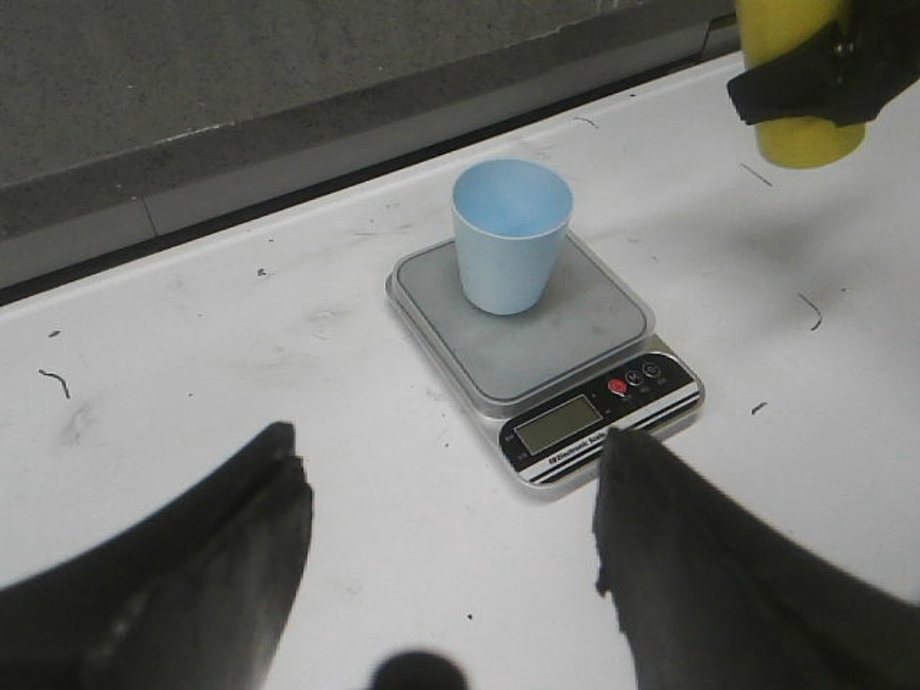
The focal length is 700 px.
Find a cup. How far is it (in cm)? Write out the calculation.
Location: (512, 204)
Edge pixels: (513, 160), (513, 312)
Apparent size = 312 - 160 = 152 px
True size ≈ 9.8 cm
Distance = focal length * true size / apparent size = 700 * 9.8 / 152 = 45.1 cm
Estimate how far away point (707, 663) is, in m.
0.081
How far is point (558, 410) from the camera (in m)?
0.440
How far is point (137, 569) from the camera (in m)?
0.073
